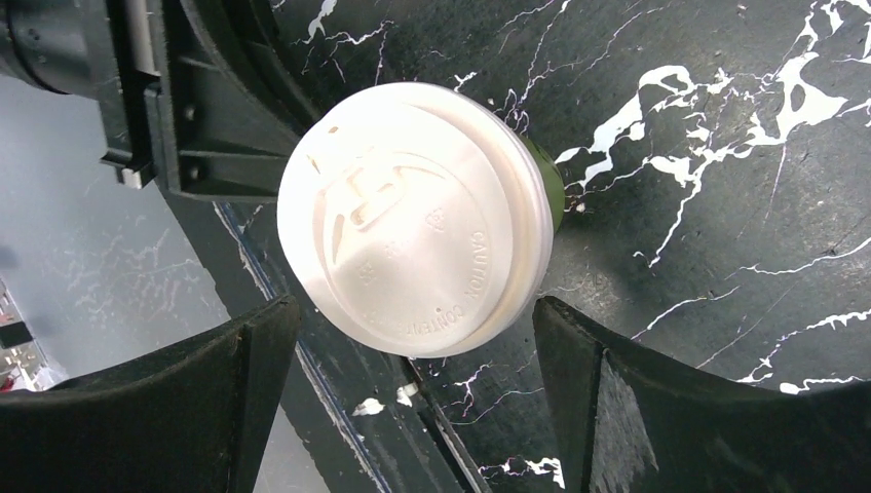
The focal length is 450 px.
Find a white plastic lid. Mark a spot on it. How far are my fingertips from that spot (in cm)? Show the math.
Where the fingertips would meet: pixel (412, 304), depth ≈ 14.9 cm
White plastic lid: pixel (411, 247), depth ≈ 13.3 cm
Ahead = object depth − fingertip depth = 13.3 − 14.9 = -1.6 cm
Right of the fingertips ≈ 0.0 cm
Down from the fingertips ≈ -1.9 cm
Total distance = √(ahead² + right² + down²) = √((-1.6)² + 0.0² + (-1.9)²) = 2.5 cm
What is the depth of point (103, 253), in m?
0.445
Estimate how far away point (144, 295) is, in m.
0.424
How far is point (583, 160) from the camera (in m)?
0.219
